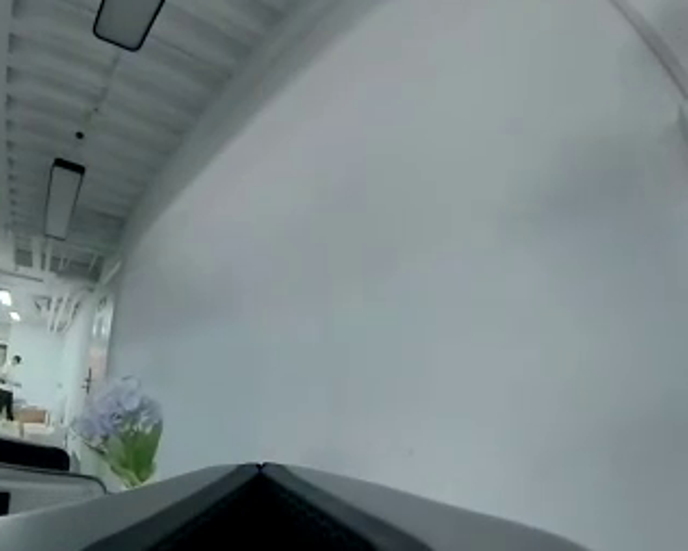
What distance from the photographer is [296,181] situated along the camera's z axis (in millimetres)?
876

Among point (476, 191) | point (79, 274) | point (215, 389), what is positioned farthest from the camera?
point (79, 274)

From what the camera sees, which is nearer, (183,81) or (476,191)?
(476,191)

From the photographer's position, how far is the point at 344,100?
813 mm

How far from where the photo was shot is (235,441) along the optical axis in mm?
787

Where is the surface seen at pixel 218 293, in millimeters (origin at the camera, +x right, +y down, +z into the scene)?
(-416, 59, 1030)

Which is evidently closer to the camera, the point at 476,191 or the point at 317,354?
the point at 476,191

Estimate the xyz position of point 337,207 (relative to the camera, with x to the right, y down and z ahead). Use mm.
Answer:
(-12, -155, 744)

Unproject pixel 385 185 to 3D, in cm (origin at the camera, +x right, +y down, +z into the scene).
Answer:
(8.5, -18.0, 66.5)

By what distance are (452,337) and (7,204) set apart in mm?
3469

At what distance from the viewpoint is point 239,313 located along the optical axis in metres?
0.913

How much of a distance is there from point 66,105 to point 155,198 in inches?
31.95

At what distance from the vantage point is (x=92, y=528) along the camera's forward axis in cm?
4.6

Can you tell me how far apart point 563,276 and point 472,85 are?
14.89 inches

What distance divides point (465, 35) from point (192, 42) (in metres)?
1.256

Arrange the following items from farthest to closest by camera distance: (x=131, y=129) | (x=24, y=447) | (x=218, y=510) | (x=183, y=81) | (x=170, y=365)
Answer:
(x=131, y=129)
(x=183, y=81)
(x=170, y=365)
(x=24, y=447)
(x=218, y=510)

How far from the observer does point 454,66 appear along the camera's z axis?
60.4 cm

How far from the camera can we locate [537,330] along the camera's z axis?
42.9 centimetres

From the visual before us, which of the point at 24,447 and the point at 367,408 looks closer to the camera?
the point at 24,447

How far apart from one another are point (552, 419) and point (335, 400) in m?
0.377

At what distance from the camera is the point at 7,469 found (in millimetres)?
72

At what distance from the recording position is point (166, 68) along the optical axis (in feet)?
4.326

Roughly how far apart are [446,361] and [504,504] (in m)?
0.222
